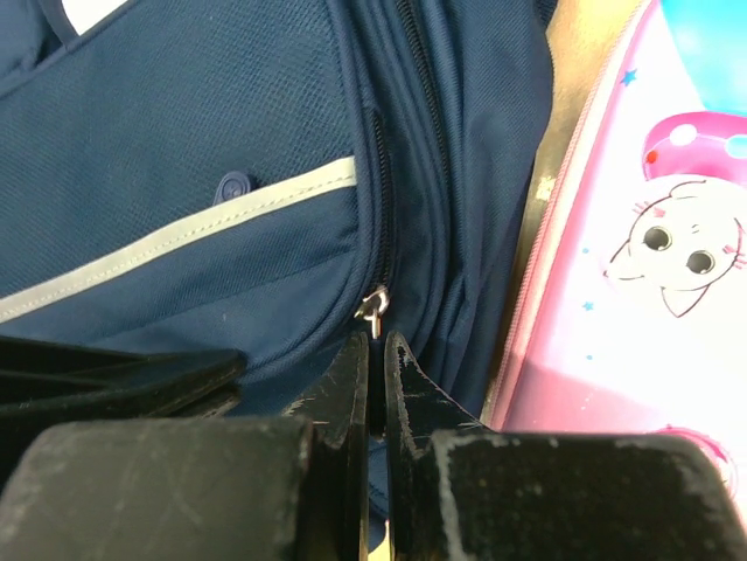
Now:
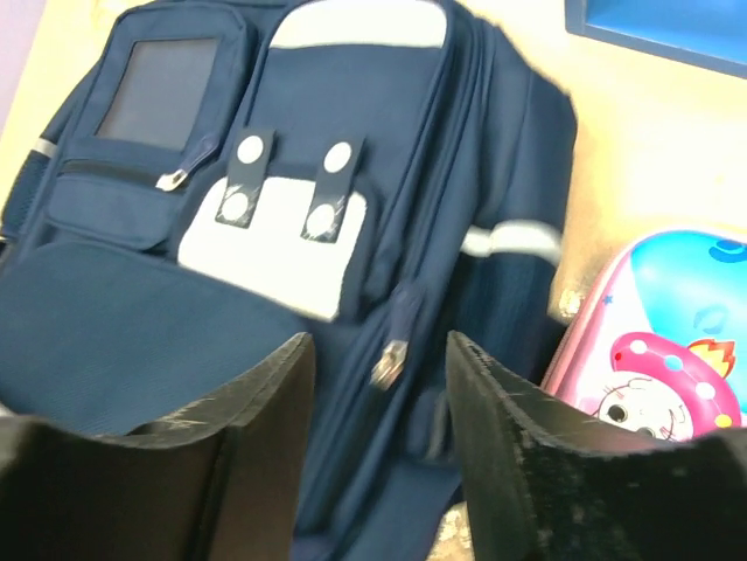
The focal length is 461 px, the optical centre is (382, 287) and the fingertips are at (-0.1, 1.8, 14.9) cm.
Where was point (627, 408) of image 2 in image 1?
[670, 229]
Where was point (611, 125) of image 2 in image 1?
out of view
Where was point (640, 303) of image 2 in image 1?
[682, 66]
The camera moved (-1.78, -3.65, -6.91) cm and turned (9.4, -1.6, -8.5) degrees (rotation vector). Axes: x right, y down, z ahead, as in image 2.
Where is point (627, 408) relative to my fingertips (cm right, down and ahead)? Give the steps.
Same point in image 1: (670, 229)
Lens distortion: small
With the camera's turn undone = (670, 229) rotated by (-9.4, 1.6, 8.5) degrees = (688, 349)
Disparity in x = 688 - 627 = 61 px
Pixels from centre = 688 - 382 = 306 px
Depth = (focal length * move right - pixels from centre * move ahead) / disparity = (461 * (-1.78) - 306 * (-6.91)) / 61 = (-820.58 - (-2114.46)) / 61 = 1293.88 / 61 = 21.2 cm
Right of the camera = (x - centre x) * depth / focal length = (627 - 382) * 21.2 / 461 = 11.3 cm
Down from the camera = (y - centre y) * depth / focal length = (408 - 287) * 21.2 / 461 = 5.6 cm
From the fingertips = (right, down, depth) - fingertips = (11.3, 5.6, 21.2) - (-0.1, 1.8, 14.9) = (11.4, 3.8, 6.3) cm
Between the fingers? no
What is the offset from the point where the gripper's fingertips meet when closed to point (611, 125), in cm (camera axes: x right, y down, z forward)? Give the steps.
Same point in image 1: out of view, so can't triangulate
Depth by eye: about 26.0 cm
Right of the camera: about 13.0 cm
Down from the camera: about -9.3 cm
From the fingertips = (right, down, depth) - fingertips = (13.0, -9.3, 26.0) - (-0.1, 1.8, 14.9) = (13.1, -11.1, 11.1) cm
Between the fingers? no
